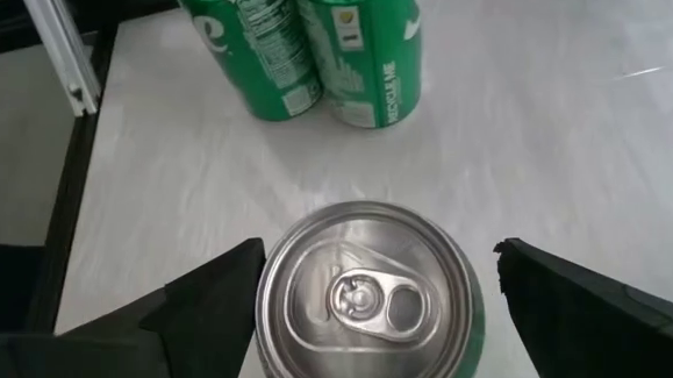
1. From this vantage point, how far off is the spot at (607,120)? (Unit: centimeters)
It's 23.3 cm away.
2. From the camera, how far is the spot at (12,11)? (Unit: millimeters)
Maybe 371 mm.
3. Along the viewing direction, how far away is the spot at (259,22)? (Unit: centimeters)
Close to 19.8 cm.
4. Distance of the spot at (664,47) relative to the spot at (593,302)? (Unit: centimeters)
Estimated: 27.9 cm.
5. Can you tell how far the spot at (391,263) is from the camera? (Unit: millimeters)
It's roughly 91 mm from the lens.
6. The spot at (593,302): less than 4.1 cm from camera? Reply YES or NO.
NO.
